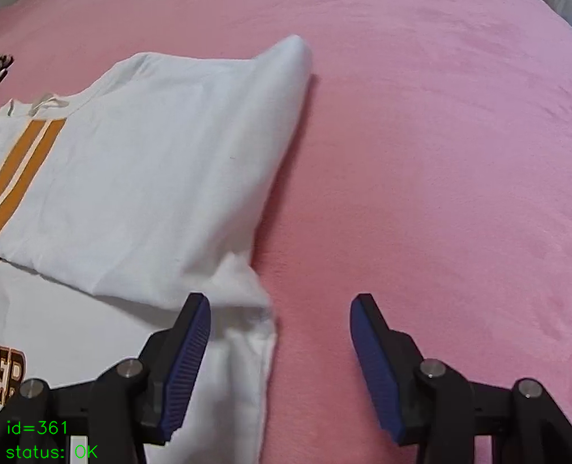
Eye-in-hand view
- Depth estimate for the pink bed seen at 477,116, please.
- 0.191m
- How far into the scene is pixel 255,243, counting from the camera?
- 0.172m
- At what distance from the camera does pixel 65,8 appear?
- 0.614m
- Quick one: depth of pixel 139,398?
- 0.068m
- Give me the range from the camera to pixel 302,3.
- 0.314m
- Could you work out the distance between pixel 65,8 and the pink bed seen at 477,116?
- 0.947m
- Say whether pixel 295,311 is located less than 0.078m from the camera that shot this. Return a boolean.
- false
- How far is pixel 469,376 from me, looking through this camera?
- 0.123m
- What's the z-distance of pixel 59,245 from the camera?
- 0.187m
